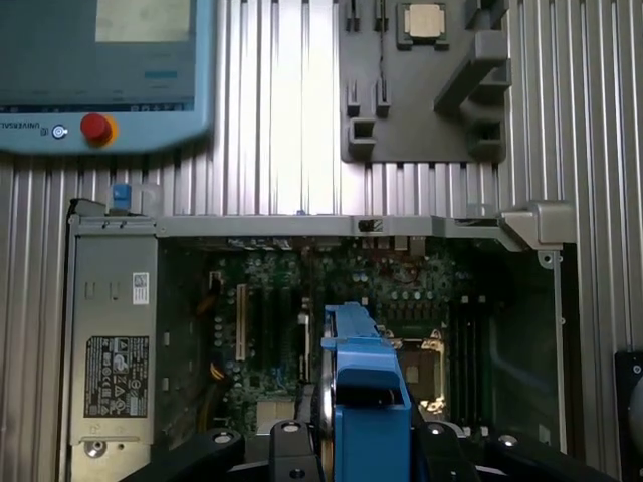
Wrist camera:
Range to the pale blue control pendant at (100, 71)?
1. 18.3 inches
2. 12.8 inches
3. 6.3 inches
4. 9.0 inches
1

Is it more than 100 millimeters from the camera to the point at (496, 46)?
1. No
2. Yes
2

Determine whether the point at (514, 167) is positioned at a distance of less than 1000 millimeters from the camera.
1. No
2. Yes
2

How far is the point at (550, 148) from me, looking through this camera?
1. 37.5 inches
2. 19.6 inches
2

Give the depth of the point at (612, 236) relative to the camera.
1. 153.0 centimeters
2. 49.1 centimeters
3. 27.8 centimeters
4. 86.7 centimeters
2

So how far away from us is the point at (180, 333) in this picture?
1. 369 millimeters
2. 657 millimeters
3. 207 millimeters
1

